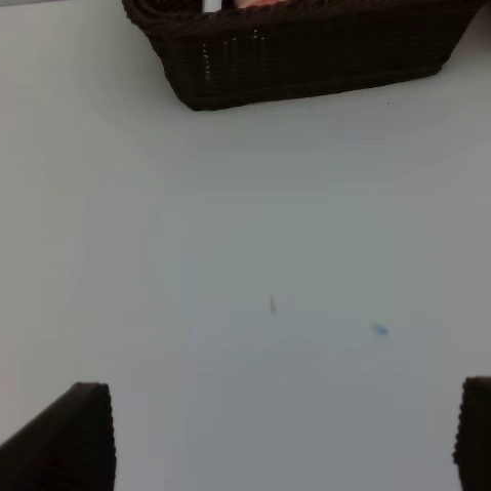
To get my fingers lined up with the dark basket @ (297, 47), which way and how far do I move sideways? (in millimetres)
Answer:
22 millimetres right
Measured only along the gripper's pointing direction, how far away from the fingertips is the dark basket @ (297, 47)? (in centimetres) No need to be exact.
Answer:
Roughly 41 centimetres
